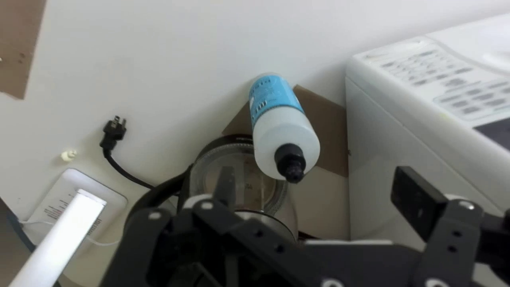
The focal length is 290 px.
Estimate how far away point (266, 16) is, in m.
0.37
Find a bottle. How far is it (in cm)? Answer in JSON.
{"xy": [281, 124], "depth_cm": 25.5}
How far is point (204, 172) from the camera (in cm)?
41.1
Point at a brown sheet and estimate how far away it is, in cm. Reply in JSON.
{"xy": [322, 128], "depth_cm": 45.5}
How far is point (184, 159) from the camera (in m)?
0.47
